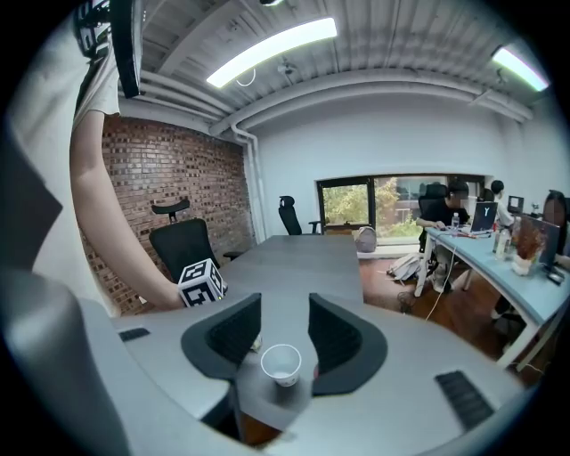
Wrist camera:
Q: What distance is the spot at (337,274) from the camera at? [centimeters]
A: 59.0 cm.
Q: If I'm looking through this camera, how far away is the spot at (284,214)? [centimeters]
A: 171.5 cm.
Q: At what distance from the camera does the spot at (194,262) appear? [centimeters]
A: 101.0 cm.
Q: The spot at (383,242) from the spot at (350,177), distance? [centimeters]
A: 129.9 cm.
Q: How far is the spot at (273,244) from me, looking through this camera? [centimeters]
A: 114.8 cm.
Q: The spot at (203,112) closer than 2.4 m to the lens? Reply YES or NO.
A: YES.
